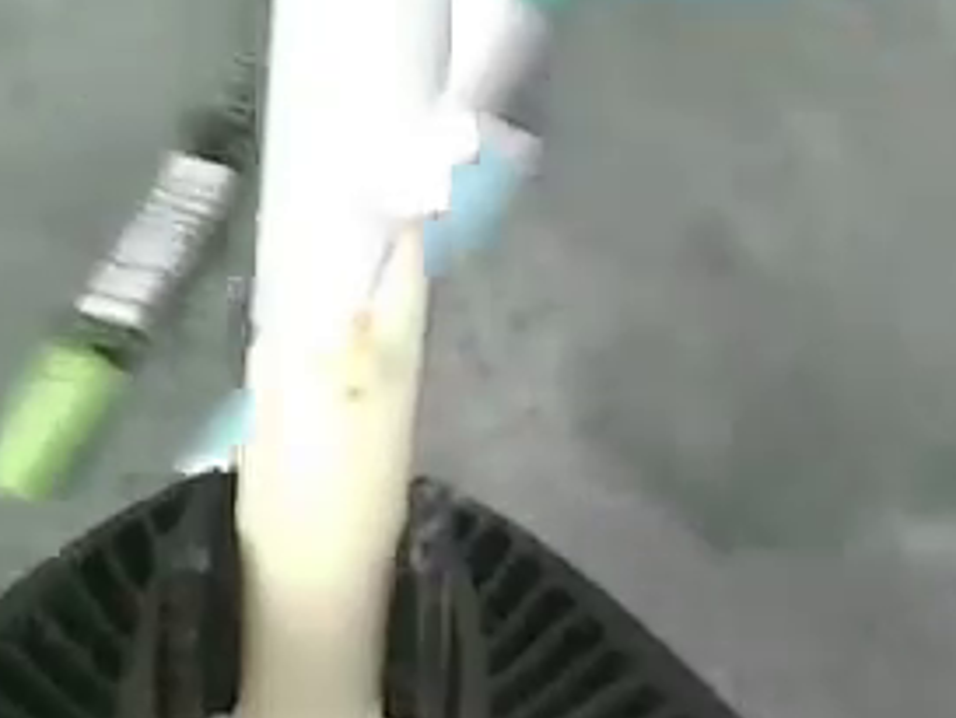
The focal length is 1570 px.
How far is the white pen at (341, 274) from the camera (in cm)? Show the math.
Real size: about 1.3 cm
Endpoints: (257, 266), (424, 282)
Apparent size = sqrt((424 - 257)^2 + (282 - 266)^2) = 168 px
Distance = focal length * real size / apparent size = 1570 * 1.3 / 168 = 12.1 cm
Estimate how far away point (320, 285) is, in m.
0.123
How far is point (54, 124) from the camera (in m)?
0.243
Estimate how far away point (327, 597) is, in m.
0.128
